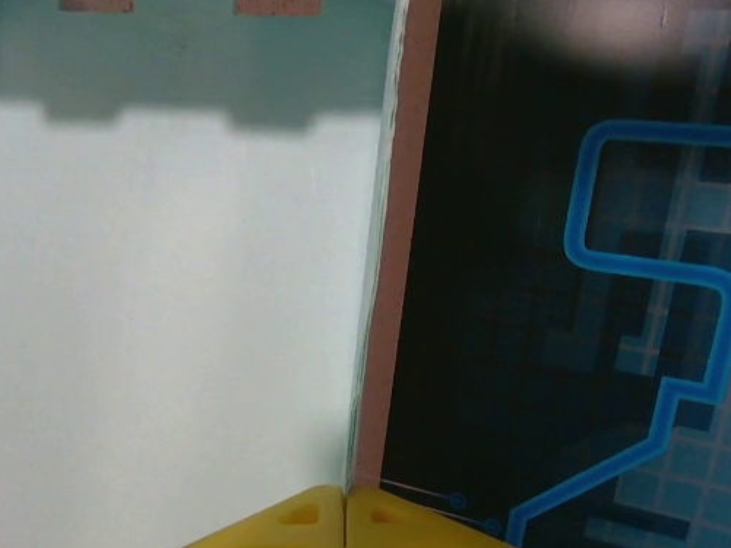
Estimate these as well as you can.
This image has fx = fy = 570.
| depth to point (579, 174) | 0.527 metres |
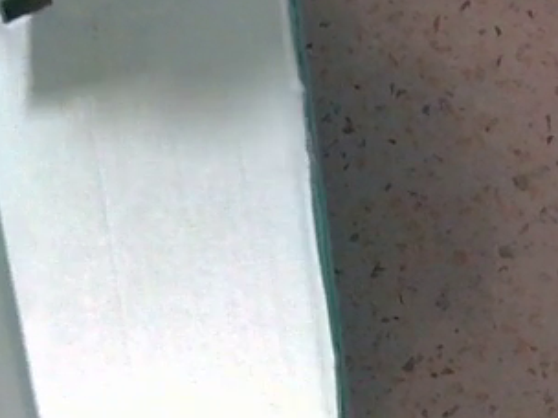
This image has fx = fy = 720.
| depth to point (215, 354) | 0.165 metres |
